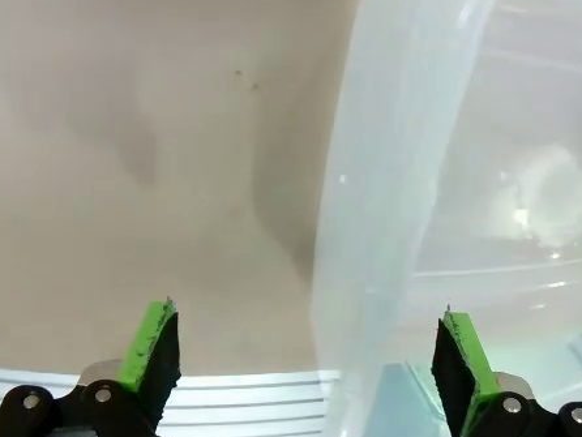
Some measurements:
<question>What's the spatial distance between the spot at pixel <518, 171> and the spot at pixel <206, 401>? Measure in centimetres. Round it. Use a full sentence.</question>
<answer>The distance separating the spot at pixel <518, 171> and the spot at pixel <206, 401> is roughly 38 centimetres.</answer>
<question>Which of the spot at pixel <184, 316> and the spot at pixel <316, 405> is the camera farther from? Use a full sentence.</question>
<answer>Comparing how far the spot at pixel <184, 316> and the spot at pixel <316, 405> are from the camera, the farther is the spot at pixel <316, 405>.</answer>
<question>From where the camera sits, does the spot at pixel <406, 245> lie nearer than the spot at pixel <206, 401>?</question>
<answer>yes</answer>
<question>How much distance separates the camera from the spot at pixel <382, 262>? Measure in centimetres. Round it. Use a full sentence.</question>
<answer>In camera coordinates, the spot at pixel <382, 262> has a depth of 23 centimetres.</answer>
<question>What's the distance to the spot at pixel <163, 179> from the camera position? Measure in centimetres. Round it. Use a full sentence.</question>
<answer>The camera is separated from the spot at pixel <163, 179> by 18 centimetres.</answer>
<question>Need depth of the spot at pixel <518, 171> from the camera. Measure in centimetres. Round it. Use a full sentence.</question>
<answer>The spot at pixel <518, 171> has a depth from the camera of 22 centimetres.</answer>
